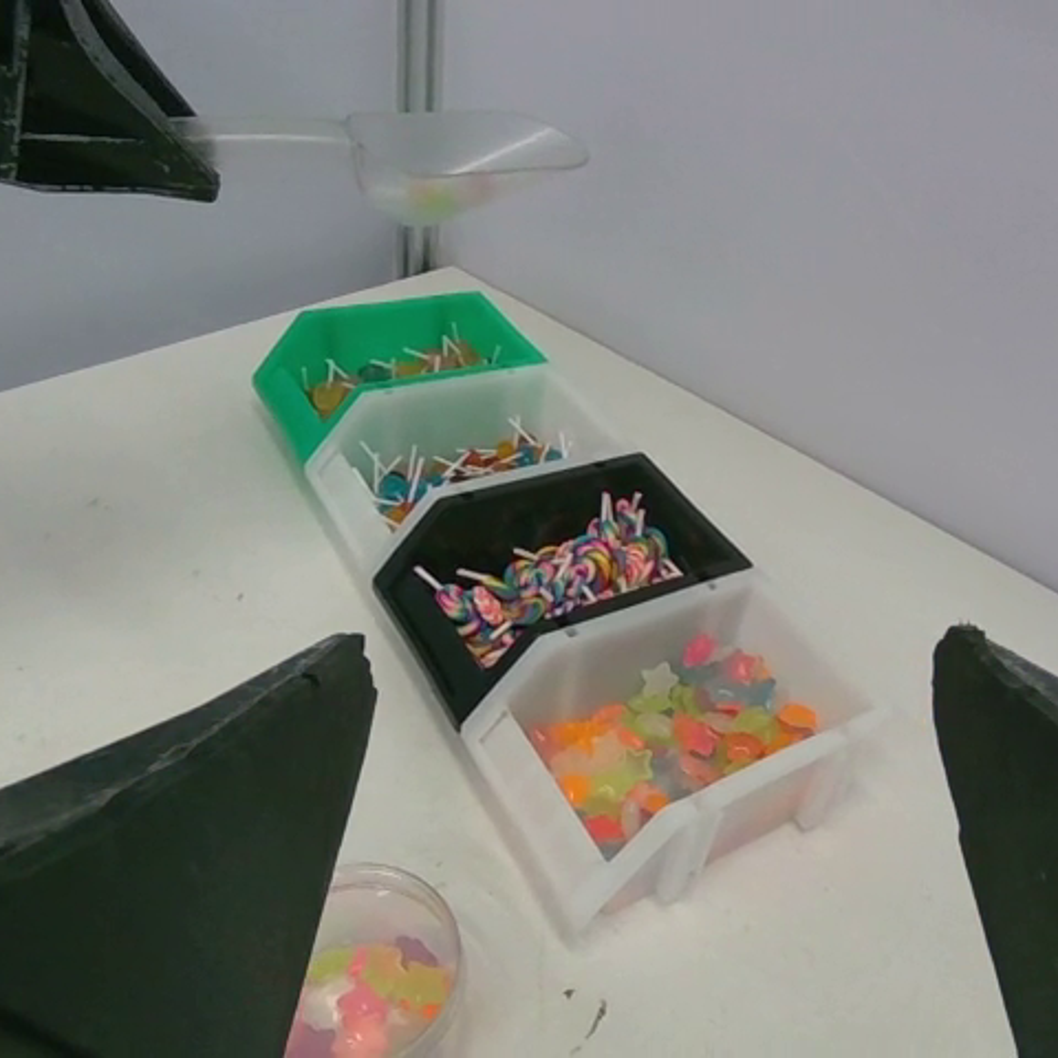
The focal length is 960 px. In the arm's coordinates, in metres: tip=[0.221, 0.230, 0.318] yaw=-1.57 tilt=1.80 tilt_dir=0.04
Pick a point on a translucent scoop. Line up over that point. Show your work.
Translucent scoop: pixel (439, 164)
Where the gripper would land: below the picture
Error right in the picture ≈ -0.094 m
Error up in the picture ≈ 0.332 m
Picture right, in the arm's axes = (cos(yaw), sin(yaw)) = (cos(-1.57), sin(-1.57)) = (0.001, -1.000)
Picture up, in the arm's axes = (-sin(yaw), cos(yaw)) = (1.000, 0.001)
Move = error right * picture right + error up * picture up = -0.094 * (0.001, -1.000) + 0.332 * (1.000, 0.001) = (0.332, 0.094) m
New position = tip + move = (0.221, 0.230) + (0.332, 0.094) = (0.553, 0.324) m
Distance to move = sqrt(0.332^2 + 0.094^2) = 0.345 m
Lined up before the move (within 0.02 m)? 0.345 >= 0.02, so no
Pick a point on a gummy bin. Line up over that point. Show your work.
Gummy bin: pixel (583, 666)
Where the gripper would land: below the picture
Error right in the picture ≈ 0.000 m
Error up in the picture ≈ 0.243 m
Picture right, in the arm's axes = (cos(yaw), sin(yaw)) = (cos(-1.57), sin(-1.57)) = (0.001, -1.000)
Picture up, in the arm's axes = (-sin(yaw), cos(yaw)) = (1.000, 0.001)
Move = error right * picture right + error up * picture up = 0.000 * (0.001, -1.000) + 0.243 * (1.000, 0.001) = (0.243, 0.000) m
New position = tip + move = (0.221, 0.230) + (0.243, 0.000) = (0.464, 0.230) m
Distance to move = sqrt(0.243^2 + 0.000^2) = 0.243 m
Lined up before the move (within 0.02 m)? 0.243 >= 0.02, so no
